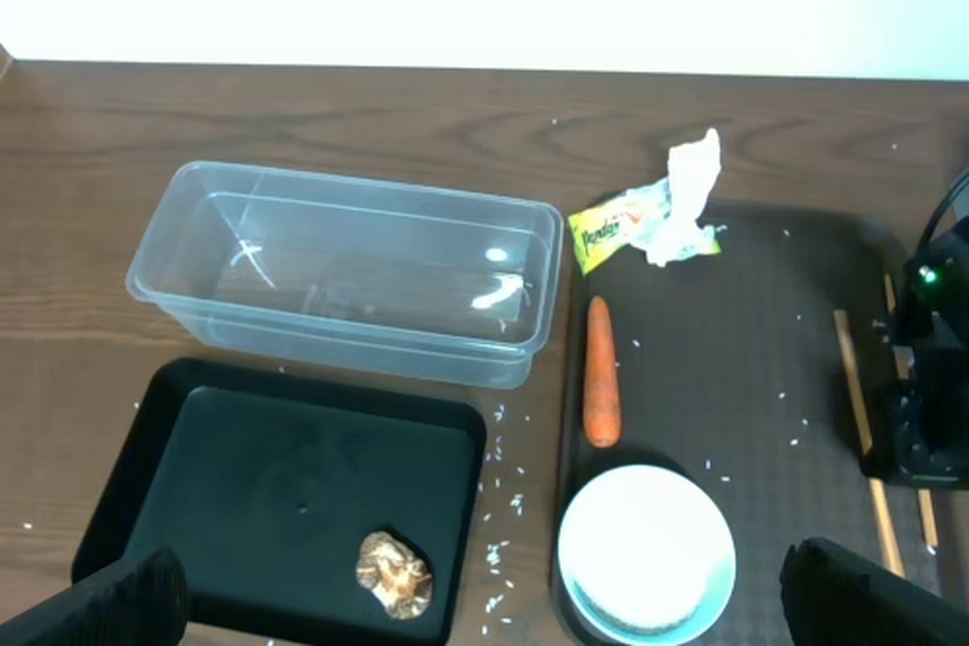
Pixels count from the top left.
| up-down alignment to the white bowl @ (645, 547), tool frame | 26 cm down |
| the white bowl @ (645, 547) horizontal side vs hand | right |
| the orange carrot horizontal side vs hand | right |
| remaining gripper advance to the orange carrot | 36 cm |
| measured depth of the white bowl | 46 cm |
